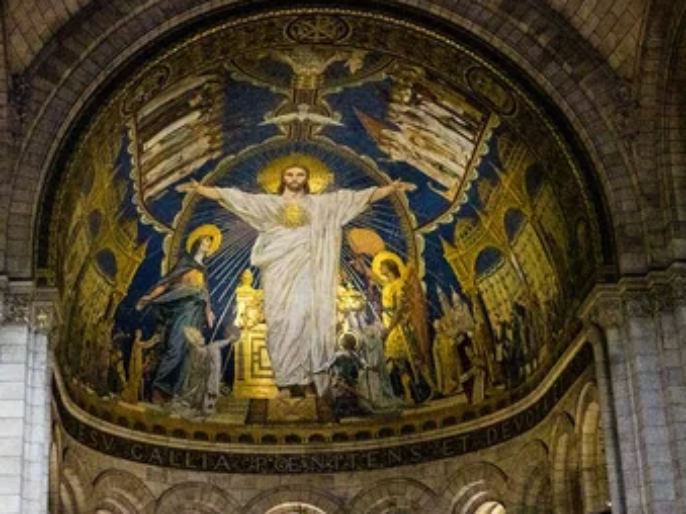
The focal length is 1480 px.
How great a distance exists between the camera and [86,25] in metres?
18.7

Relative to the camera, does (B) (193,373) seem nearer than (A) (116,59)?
No

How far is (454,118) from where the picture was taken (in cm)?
2137

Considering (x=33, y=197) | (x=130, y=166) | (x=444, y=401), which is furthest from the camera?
(x=444, y=401)

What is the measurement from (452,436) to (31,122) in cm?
1003

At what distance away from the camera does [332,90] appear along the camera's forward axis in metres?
21.9

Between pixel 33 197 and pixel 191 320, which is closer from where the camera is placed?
pixel 33 197

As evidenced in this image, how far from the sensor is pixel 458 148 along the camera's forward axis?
72.1 ft

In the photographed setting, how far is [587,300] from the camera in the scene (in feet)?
63.3

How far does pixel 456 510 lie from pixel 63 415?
7240mm

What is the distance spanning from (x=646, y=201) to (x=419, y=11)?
12.8 feet

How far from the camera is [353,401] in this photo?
25.8 m

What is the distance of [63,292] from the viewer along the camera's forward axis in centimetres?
1988

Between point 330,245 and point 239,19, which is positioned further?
point 330,245

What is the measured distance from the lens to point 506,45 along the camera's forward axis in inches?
760

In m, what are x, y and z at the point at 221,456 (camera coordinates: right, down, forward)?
(-2.08, 3.42, 25.48)

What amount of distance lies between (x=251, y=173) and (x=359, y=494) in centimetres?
605

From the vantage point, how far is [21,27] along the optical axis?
18028 mm

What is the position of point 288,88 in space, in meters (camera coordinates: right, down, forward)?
(-0.81, -2.51, 21.84)

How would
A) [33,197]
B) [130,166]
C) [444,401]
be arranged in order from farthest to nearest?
[444,401]
[130,166]
[33,197]

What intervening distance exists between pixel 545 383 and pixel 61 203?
8088 millimetres

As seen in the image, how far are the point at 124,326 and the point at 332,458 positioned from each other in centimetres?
463

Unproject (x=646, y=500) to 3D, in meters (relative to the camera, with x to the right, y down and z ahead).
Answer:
(3.63, 2.91, 17.76)
